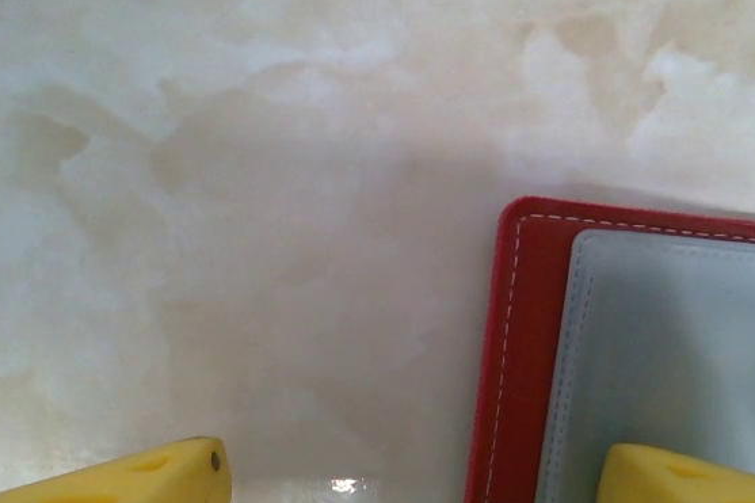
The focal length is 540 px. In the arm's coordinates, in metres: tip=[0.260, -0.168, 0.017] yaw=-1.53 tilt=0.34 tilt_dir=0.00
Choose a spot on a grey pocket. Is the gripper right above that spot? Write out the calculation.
Grey pocket: at (693, 350)
Spot straight below the gripper: (416, 448)
Gap right in the image ≈ 0.048 m
Gap up in the image ≈ 0.021 m
Image right, in the arm's axes = (cos(yaw), sin(yaw)) = (cos(-1.53), sin(-1.53)) = (0.041, -0.999)
Image up, in the arm's axes = (-sin(yaw), cos(yaw)) = (0.999, 0.041)
Move = gap right × image right + gap up × image up = 0.048 × (0.041, -0.999) + 0.021 × (0.999, 0.041) = (0.023, -0.047) m
New position = tip + move = (0.260, -0.168) + (0.023, -0.047) = (0.283, -0.215) m
Length of the move = √(0.023² + (-0.047)²) = 0.052 m
Lined up (within 0.02 m)? 0.052 ≥ 0.02, so no
